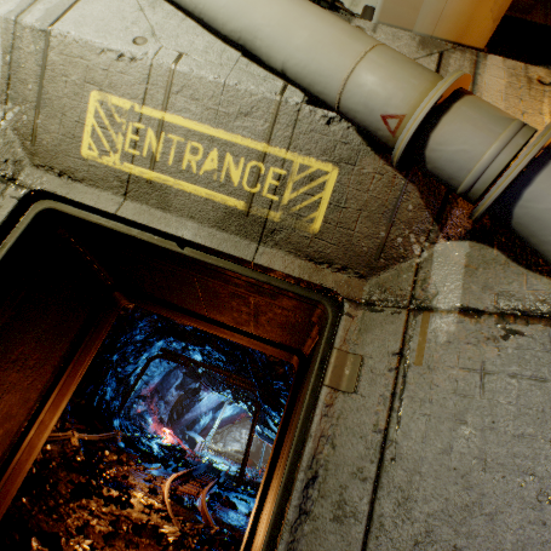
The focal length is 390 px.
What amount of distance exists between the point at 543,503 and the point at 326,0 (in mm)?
3126

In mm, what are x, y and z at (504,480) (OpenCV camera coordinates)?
(808, 712, 1437)

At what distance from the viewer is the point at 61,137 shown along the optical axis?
2237mm

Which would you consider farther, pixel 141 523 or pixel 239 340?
pixel 141 523

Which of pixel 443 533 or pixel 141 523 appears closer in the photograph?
pixel 443 533

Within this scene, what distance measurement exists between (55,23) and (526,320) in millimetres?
2842

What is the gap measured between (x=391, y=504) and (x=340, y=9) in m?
3.03

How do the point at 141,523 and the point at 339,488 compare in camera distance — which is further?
the point at 141,523

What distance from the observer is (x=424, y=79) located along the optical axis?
4.98 feet

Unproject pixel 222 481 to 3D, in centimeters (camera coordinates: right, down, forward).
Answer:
(-195, 747, 1509)

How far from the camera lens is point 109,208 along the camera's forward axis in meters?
2.25

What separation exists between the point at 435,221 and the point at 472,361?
0.73 metres

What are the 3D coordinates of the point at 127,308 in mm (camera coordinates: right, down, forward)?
(-3717, 774, 9923)

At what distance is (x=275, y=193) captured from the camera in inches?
83.0

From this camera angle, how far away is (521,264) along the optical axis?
69.3 inches

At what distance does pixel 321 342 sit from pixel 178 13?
2.09 metres

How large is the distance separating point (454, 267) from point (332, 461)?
3.55 feet

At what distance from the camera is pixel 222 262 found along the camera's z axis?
2.28 m

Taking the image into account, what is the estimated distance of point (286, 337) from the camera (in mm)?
3322

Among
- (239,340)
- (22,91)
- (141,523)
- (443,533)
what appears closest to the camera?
(443,533)

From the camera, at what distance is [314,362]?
222 centimetres

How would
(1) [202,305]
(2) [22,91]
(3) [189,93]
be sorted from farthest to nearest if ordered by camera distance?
(1) [202,305] > (2) [22,91] > (3) [189,93]

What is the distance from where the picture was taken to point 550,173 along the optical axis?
1.35m
